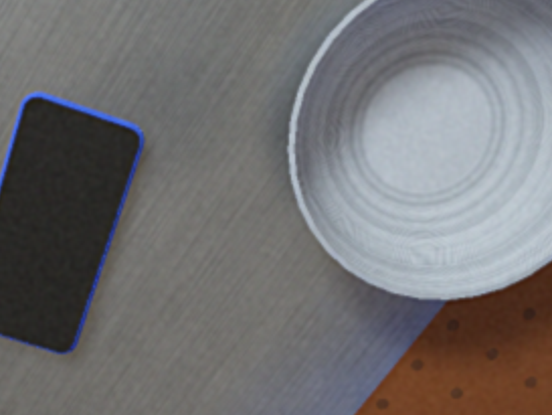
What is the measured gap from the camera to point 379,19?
1.162 ft

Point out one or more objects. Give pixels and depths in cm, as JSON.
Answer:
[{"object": "bowl", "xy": [457, 130], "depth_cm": 39.7}, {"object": "phone", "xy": [51, 223], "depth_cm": 37.0}]

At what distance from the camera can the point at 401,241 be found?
0.395 meters

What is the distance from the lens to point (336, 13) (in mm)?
374

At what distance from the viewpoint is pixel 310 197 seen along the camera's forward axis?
0.362 metres

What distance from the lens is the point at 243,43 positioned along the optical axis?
14.57 inches
